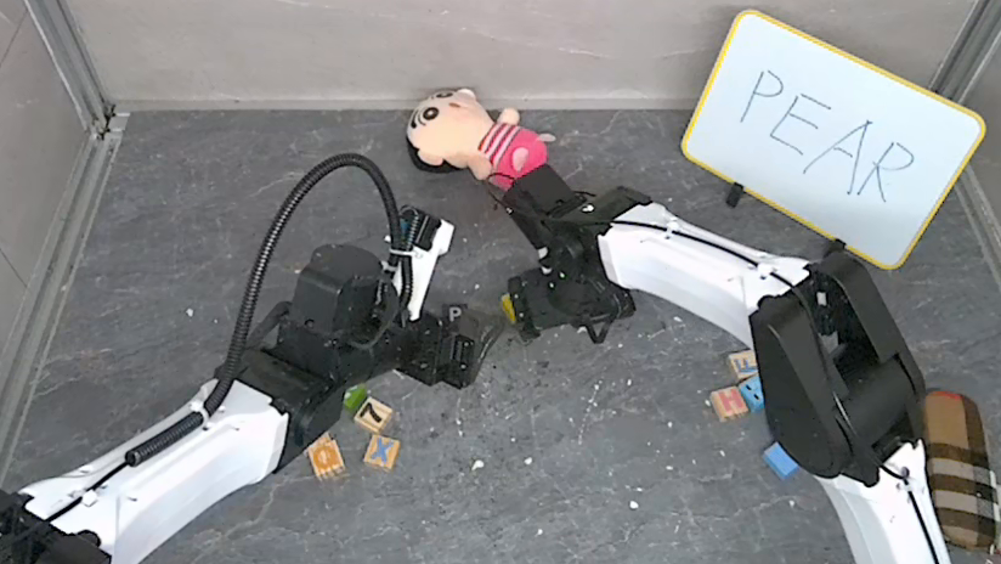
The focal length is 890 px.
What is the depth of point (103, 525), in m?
0.465
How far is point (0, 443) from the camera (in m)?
0.949
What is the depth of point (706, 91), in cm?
110.8
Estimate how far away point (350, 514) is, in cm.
87.9
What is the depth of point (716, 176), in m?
1.141
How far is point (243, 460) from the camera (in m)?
0.582
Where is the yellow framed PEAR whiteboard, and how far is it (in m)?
(874, 162), 1.019 m
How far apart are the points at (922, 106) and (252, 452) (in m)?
0.786
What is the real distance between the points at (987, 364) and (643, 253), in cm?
54.1
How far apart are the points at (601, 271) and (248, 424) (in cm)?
32.0
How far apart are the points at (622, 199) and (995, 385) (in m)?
0.527
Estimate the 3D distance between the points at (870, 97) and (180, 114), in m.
0.886
